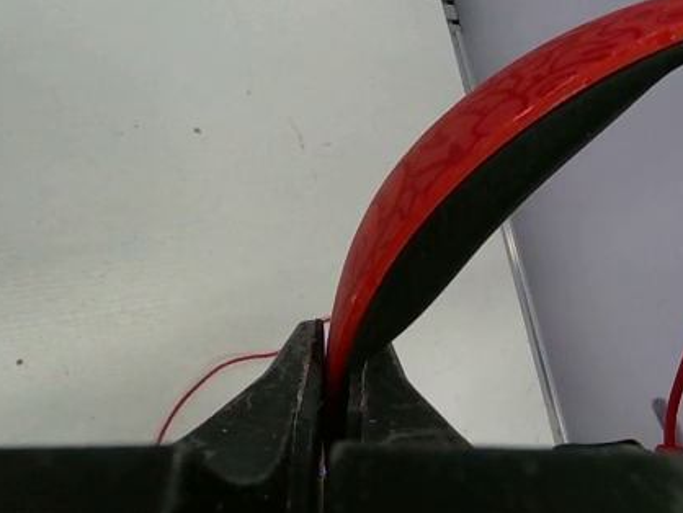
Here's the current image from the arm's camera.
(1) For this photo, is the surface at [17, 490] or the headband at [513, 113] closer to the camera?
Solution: Pretty sure it's the surface at [17, 490].
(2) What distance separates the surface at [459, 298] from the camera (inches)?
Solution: 29.4 in from the camera.
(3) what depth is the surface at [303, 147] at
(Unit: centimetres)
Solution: It's 65.7 cm away.
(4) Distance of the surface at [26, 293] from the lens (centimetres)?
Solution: Close to 48.0 cm.
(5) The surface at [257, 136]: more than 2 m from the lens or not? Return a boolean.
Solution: false
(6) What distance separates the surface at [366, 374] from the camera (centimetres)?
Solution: 10.7 cm or so.
